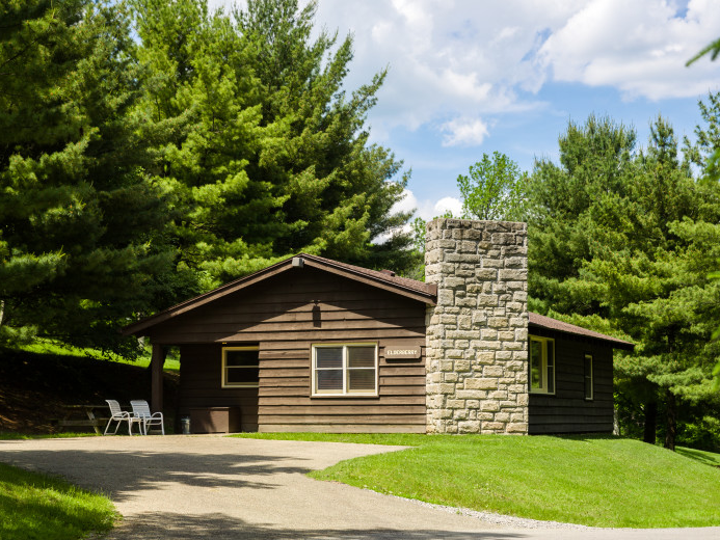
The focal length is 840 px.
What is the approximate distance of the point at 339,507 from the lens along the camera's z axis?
1027 cm

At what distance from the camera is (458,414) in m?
18.4

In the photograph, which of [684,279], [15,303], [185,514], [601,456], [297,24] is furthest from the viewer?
[297,24]

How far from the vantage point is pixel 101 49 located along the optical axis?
23052 mm

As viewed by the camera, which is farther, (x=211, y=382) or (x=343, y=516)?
(x=211, y=382)

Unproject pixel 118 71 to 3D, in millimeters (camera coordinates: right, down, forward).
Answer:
(-7111, -5872, 24992)

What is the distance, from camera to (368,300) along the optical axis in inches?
761

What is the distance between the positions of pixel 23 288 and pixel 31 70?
22.3 ft

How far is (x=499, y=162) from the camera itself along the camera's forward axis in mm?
38015

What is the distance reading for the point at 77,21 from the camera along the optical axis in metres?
24.5

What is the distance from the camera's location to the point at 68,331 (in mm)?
21860

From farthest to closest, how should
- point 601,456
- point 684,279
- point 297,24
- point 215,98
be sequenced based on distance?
1. point 297,24
2. point 215,98
3. point 684,279
4. point 601,456

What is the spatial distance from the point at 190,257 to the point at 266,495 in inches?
777

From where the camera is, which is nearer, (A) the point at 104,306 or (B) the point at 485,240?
(B) the point at 485,240

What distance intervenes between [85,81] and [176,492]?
1436cm

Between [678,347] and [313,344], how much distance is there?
1349 centimetres

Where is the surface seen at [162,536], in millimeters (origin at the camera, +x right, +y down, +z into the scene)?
(-1931, 2608, 8276)

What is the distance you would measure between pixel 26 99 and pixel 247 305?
9120 millimetres

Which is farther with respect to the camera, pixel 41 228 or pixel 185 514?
pixel 41 228

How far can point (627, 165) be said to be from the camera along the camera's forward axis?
114 feet

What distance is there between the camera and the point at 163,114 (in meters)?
30.2

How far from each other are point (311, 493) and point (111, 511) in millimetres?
2669

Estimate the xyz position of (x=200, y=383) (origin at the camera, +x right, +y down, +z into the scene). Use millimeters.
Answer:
(-4238, 3015, 22390)
